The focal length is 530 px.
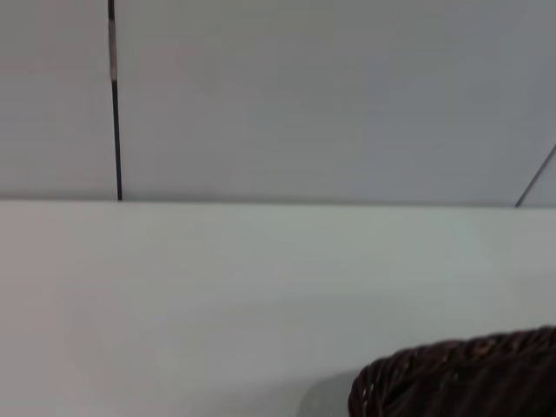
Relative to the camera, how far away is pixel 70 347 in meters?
0.37

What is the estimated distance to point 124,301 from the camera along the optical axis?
0.40 metres

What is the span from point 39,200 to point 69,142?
0.07 metres

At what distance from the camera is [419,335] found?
0.42 m

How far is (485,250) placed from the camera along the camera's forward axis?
0.51 meters

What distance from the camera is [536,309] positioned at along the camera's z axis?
1.513ft

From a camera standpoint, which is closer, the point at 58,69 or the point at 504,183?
the point at 58,69

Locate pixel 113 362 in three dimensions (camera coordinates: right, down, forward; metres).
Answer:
(-0.108, 0.104, 0.365)

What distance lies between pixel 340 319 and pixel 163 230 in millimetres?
170

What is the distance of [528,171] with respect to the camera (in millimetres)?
558

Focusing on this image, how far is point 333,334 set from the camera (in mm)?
408

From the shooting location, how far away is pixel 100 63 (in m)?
0.39

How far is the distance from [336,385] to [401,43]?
0.872 ft

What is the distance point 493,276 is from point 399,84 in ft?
0.64

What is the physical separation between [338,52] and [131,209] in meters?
0.22

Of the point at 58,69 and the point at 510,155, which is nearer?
the point at 58,69

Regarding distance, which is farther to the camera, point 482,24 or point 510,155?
point 510,155

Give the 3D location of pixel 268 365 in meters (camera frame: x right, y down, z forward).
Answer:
(-0.003, 0.111, 0.380)

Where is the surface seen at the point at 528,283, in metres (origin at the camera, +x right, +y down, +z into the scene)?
(0.232, 0.066, 0.483)

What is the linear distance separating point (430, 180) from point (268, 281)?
0.697 ft

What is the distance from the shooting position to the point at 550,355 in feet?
1.01
